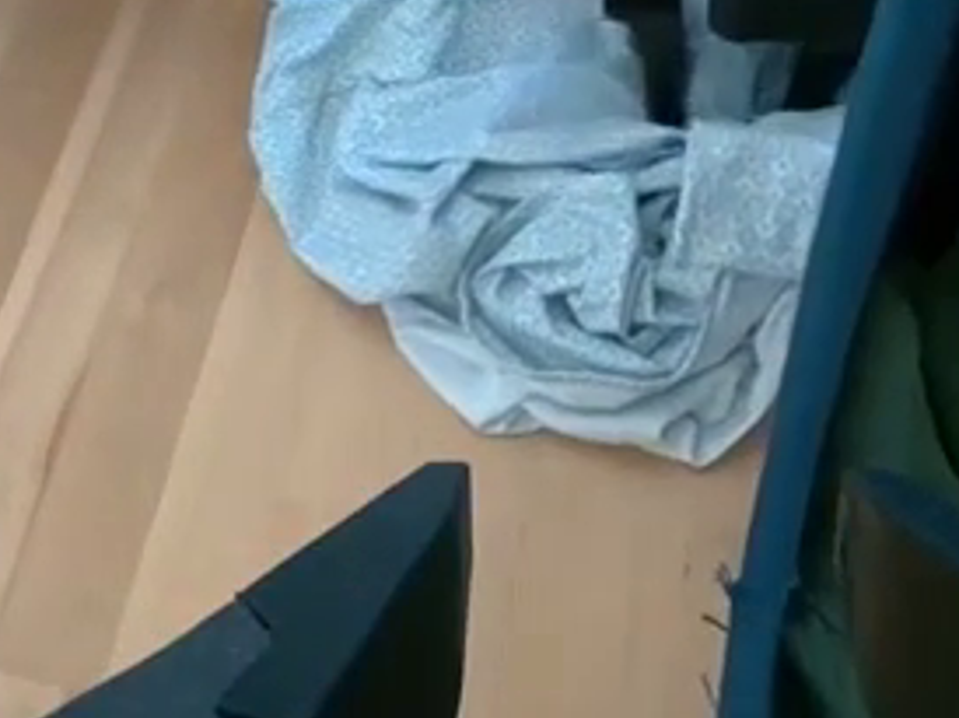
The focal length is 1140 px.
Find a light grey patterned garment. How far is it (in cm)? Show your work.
Position in the image: (572, 239)
Endpoints: (283, 221), (780, 88)
Size in pixels = sqrt((780 - 283)^2 + (221 - 88)^2) = 514 px
Real size ≈ 21.1 cm
Distance from the camera = focal length * real size / size in pixels = 1140 * 21.1 / 514 = 46.8 cm
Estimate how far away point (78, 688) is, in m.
0.42
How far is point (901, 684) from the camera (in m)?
0.09
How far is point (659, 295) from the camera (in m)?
0.43
